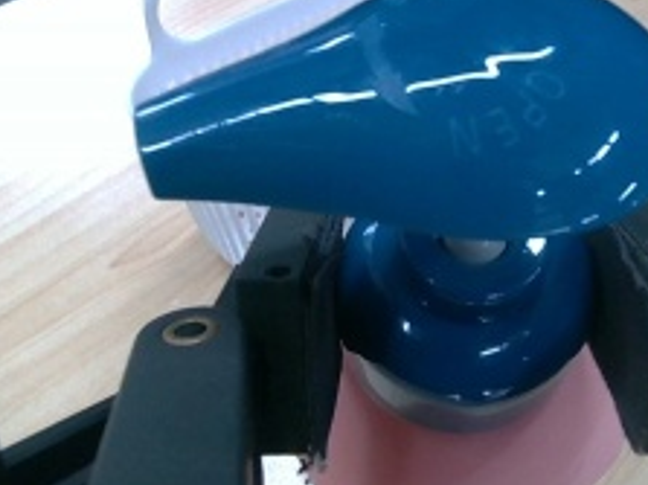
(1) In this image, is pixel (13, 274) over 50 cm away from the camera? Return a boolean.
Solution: false
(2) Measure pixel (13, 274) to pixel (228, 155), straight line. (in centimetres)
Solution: 28.2
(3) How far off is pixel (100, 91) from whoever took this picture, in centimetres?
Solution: 38.1
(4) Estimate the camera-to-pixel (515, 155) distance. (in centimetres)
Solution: 6.5
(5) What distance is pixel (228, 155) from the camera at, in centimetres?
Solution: 7.1
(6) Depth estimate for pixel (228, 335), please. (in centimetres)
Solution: 7.9
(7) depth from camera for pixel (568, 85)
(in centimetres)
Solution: 6.4
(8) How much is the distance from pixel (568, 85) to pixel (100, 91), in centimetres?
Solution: 35.8
